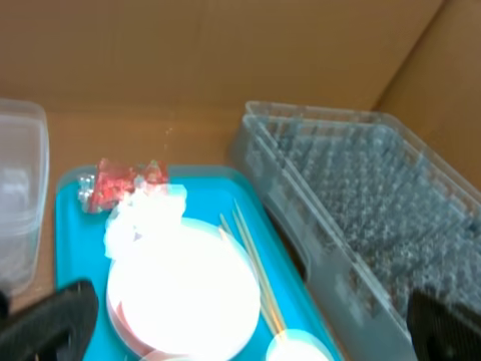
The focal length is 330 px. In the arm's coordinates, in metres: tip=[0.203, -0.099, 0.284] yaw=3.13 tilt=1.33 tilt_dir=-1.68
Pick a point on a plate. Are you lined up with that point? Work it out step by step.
Plate: at (183, 292)
Going straight down, the gripper lands: below the picture
Gap right in the picture ≈ 0.028 m
Gap up in the picture ≈ 0.166 m
Picture right, in the arm's axes = (cos(yaw), sin(yaw)) = (cos(3.13), sin(3.13)) = (-1.000, 0.012)
Picture up, in the arm's axes = (-sin(yaw), cos(yaw)) = (-0.012, -1.000)
Move = gap right · picture right + gap up · picture up = 0.028 · (-1.000, 0.012) + 0.166 · (-0.012, -1.000) = (-0.030, -0.166) m
Goal = tip + move = (0.203, -0.099) + (-0.030, -0.166) = (0.173, -0.265) m
Length of the move = √((-0.030)² + (-0.166)²) = 0.169 m
Lined up (within 0.02 m)? 0.169 ≥ 0.02, so no
